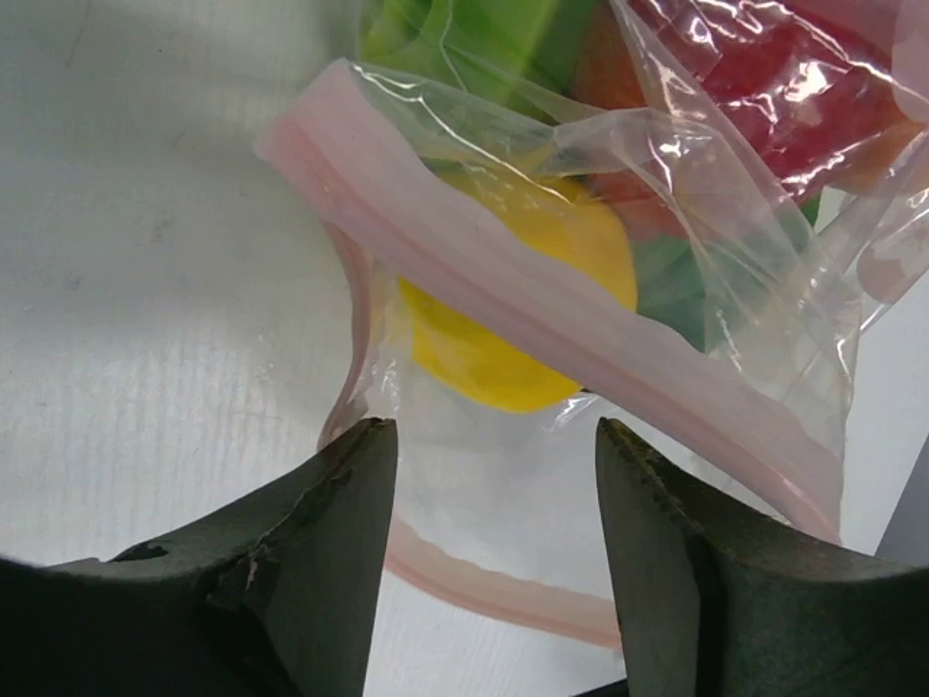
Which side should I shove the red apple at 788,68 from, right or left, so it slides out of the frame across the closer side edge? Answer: left
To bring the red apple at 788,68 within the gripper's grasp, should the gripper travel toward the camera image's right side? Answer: yes
